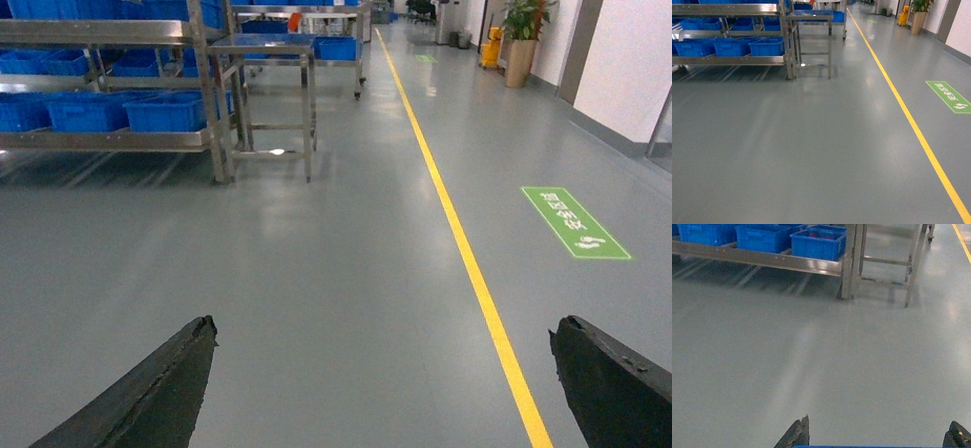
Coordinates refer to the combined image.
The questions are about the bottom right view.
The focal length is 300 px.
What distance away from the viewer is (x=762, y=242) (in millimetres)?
2395

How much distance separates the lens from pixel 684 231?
2427mm

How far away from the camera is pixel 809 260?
2.318 meters

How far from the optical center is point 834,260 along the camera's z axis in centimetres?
230.8

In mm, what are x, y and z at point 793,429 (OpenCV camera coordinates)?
(-10, 34, 108)

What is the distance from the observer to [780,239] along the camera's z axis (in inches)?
96.66

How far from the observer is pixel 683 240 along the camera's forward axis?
2.457 meters

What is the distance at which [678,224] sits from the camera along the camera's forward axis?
95.04 inches

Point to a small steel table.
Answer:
(894, 225)

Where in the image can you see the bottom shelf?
(754, 255)

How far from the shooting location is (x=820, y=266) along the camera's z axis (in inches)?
91.37
